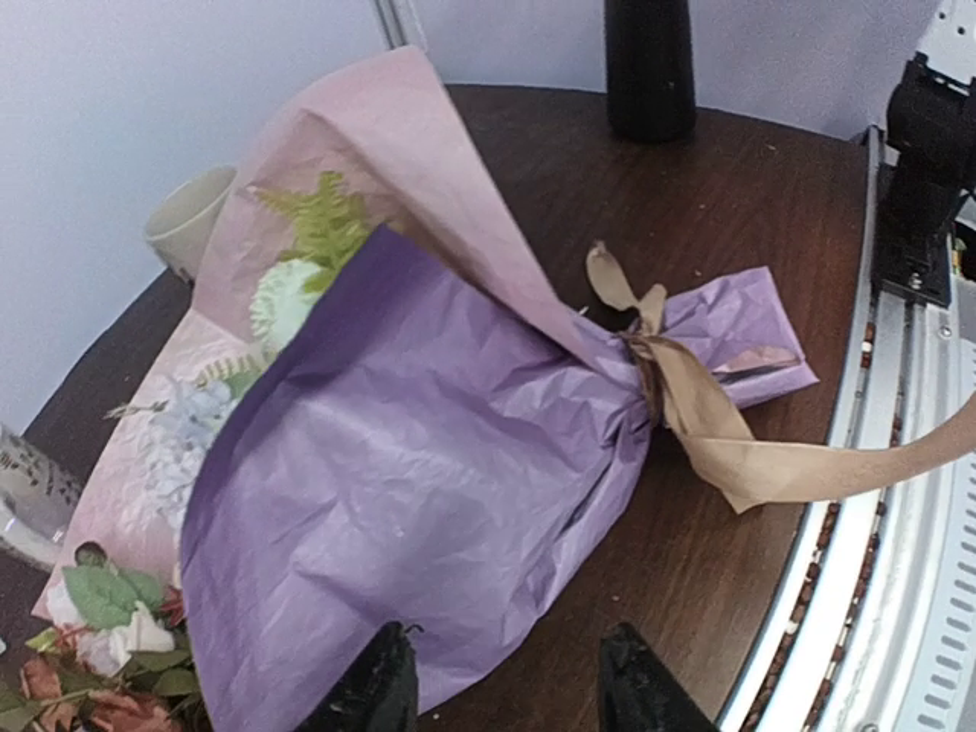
The cream mug near <180, 244> lies roughly 342 mm from the fingertips.
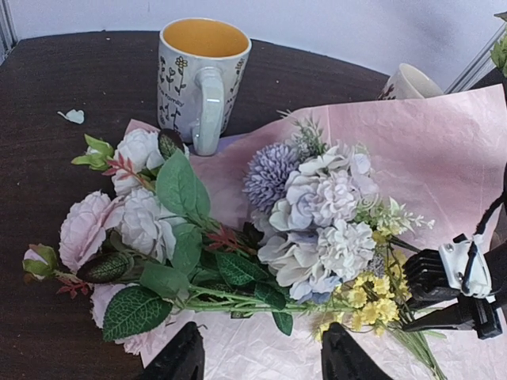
The cream mug near <208, 90> lies roughly 180 mm from the fingertips.
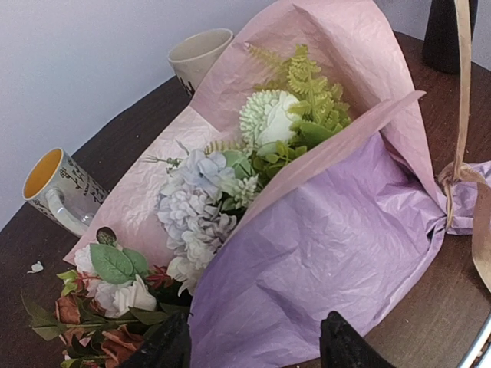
The small pale scrap near <36, 267> lies roughly 438 mm from the fingertips.
